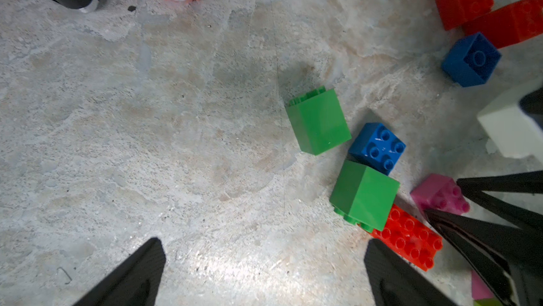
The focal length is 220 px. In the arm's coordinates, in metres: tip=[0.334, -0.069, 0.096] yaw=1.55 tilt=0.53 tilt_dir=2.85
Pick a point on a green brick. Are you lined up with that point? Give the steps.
Green brick: at (316, 115)
Going straight down, the gripper lands at: (248, 190)
Offset right in the picture ≈ 0.048 m
Offset up in the picture ≈ 0.058 m
Picture right, in the arm's axes = (cos(yaw), sin(yaw)) = (cos(1.55), sin(1.55)) = (0.021, 1.000)
Picture up, in the arm's axes = (-sin(yaw), cos(yaw)) = (-1.000, 0.021)
Move = offset right × picture right + offset up × picture up = 0.048 × (0.021, 1.000) + 0.058 × (-1.000, 0.021) = (-0.057, 0.049) m
Goal = tip + move = (0.334, -0.069) + (-0.057, 0.049) = (0.277, -0.020) m
Length of the move = √((-0.057)² + 0.049²) = 0.075 m
Lined up (within 0.02 m)? 0.075 ≥ 0.02, so no
